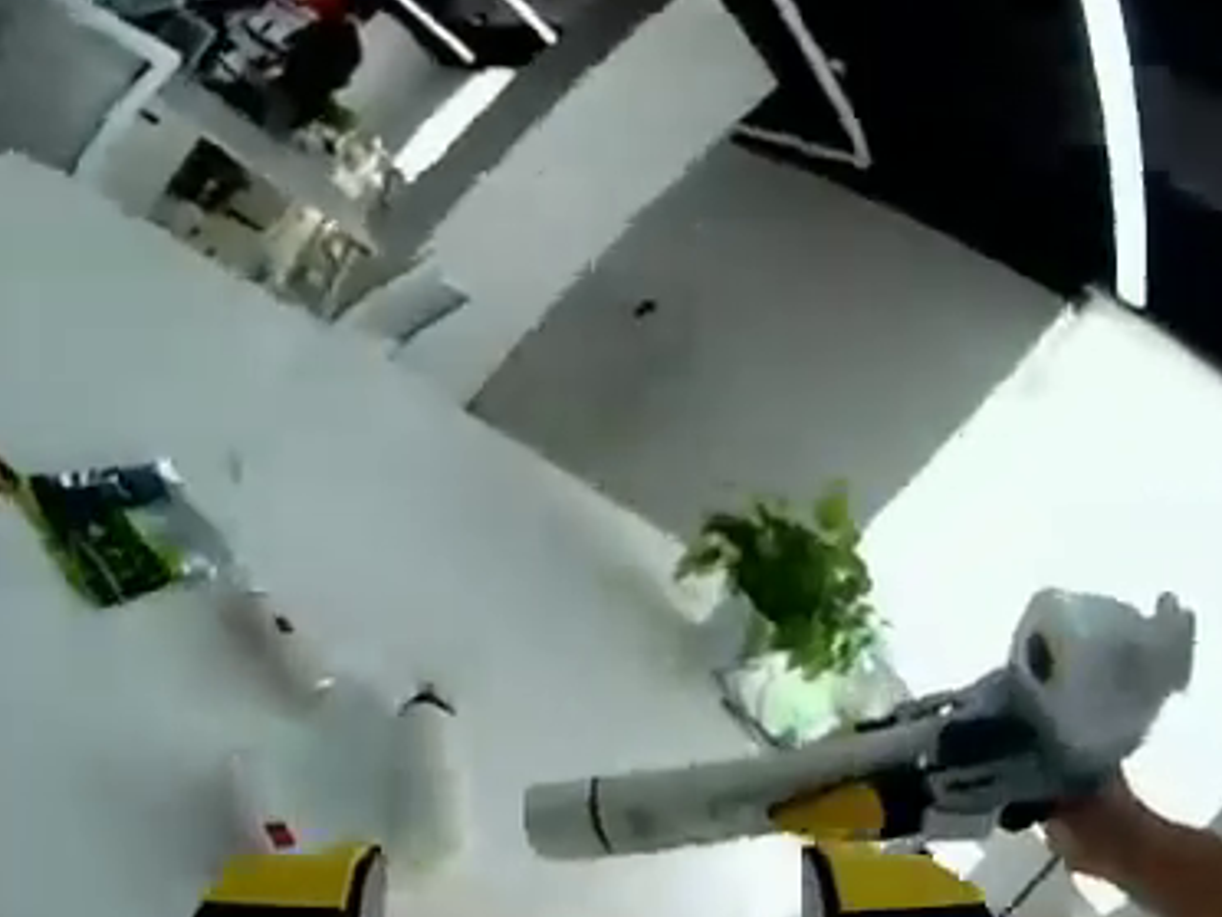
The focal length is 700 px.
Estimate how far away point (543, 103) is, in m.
2.500
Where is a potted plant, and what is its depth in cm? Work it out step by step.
Pixel: (793, 563)
Edge pixels: (757, 501), (796, 670)
Apparent size = √((796 - 757)² + (670 - 501)²) = 173 px
True size ≈ 30.7 cm
Distance from the camera = focal length × true size / apparent size = 700 × 30.7 / 173 = 124.2 cm
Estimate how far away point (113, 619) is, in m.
0.341
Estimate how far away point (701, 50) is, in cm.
249.5
